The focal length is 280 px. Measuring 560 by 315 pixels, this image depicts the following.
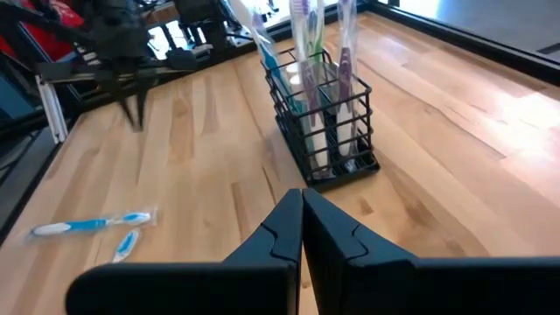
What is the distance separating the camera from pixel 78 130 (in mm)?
581

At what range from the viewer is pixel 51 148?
55.2cm

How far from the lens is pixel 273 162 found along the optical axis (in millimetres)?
362

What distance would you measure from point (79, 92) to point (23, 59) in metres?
0.113

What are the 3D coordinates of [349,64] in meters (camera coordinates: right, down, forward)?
(0.064, -0.081, 0.255)

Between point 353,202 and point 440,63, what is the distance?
0.957 feet

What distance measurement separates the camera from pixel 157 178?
396mm

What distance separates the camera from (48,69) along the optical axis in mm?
330

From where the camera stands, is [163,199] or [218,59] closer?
[163,199]

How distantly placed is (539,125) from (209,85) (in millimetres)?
519

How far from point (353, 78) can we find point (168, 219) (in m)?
0.257

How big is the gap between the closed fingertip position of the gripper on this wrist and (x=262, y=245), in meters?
0.047

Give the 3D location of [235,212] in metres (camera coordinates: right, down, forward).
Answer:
(-0.048, 0.064, 0.317)

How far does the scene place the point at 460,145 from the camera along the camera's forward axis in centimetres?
30.4

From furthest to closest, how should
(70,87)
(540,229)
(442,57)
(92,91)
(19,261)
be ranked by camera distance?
(92,91)
(70,87)
(442,57)
(19,261)
(540,229)

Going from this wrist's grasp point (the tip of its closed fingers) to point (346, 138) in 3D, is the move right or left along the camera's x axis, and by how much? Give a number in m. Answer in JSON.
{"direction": "right", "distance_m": 0.056}

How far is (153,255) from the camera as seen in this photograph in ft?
0.979

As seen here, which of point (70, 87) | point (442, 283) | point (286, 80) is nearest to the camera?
point (442, 283)

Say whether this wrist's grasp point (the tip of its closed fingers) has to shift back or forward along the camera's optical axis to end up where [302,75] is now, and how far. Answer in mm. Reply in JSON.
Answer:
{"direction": "forward", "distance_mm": 148}

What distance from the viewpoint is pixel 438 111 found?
0.352 metres

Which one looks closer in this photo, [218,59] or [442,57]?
[442,57]

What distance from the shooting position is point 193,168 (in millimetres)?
393

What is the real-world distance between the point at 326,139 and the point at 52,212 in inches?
15.65

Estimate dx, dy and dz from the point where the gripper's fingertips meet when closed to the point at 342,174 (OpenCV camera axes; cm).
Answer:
(5.7, 0.3, 19.3)

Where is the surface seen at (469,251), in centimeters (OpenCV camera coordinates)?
(15.2, 7.7, 22.4)

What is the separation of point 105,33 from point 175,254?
0.272 m

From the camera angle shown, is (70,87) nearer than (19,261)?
No
